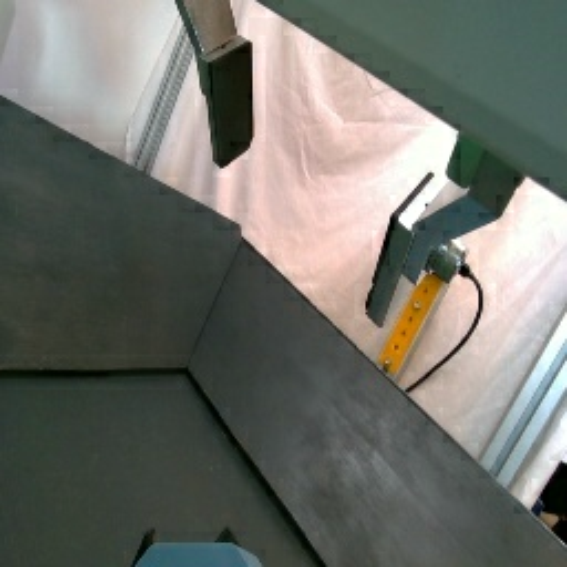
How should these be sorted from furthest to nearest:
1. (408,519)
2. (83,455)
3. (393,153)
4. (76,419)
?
(393,153) > (408,519) > (76,419) > (83,455)

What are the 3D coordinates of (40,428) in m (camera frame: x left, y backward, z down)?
(0.211, -0.306, 0.095)

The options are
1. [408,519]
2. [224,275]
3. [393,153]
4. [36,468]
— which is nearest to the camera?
[36,468]

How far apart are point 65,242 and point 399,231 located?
1.261 feet

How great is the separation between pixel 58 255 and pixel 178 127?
626 millimetres

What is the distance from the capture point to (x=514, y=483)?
17.95 inches

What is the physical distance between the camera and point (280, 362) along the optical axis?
506mm

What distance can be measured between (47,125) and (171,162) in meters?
0.56

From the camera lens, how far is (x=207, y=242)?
0.57 m

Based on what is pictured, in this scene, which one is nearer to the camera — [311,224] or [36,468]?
[36,468]

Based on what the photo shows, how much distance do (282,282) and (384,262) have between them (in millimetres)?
469

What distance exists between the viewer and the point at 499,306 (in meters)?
0.52

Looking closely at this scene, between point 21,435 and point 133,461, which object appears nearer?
point 21,435

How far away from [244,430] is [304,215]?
1.279ft

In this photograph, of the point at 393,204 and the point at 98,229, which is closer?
the point at 98,229

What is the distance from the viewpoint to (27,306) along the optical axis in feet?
1.12

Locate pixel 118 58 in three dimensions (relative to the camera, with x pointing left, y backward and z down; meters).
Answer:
(0.407, -0.882, -0.438)

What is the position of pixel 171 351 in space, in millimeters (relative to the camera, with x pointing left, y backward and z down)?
(147, -485, 68)

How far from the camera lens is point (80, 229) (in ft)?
1.30

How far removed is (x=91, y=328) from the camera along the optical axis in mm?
393

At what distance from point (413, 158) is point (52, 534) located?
0.65m

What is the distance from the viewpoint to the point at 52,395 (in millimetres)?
340

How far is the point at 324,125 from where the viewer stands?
738 mm
